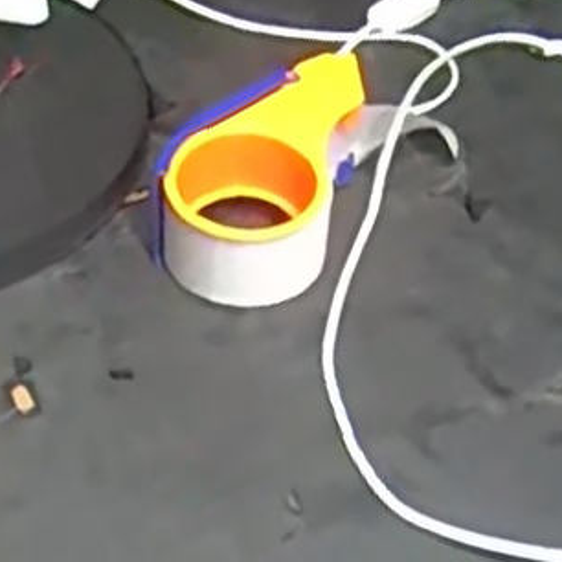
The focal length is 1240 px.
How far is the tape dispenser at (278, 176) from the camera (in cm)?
62.8
